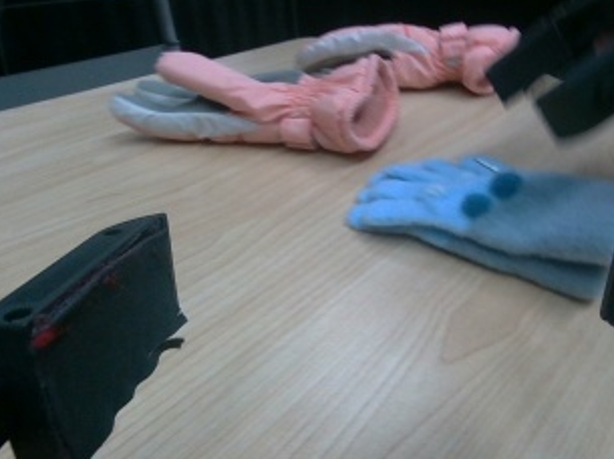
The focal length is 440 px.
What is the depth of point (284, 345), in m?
0.167
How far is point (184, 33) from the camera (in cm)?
152.3
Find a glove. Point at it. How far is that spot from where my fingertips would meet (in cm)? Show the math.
Where the fingertips would meet: at (385, 246), depth ≈ 11.4 cm
Glove: at (447, 55), depth ≈ 39.1 cm
Ahead = object depth - fingertip depth = 39.1 - 11.4 = 27.7 cm
Right of the fingertips ≈ 8.0 cm
Down from the fingertips ≈ -15.3 cm
Straight-line distance = √(ahead² + right² + down²) = √(27.7² + 8.0² + (-15.3)²) = 32.6 cm
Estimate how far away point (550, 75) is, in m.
0.220
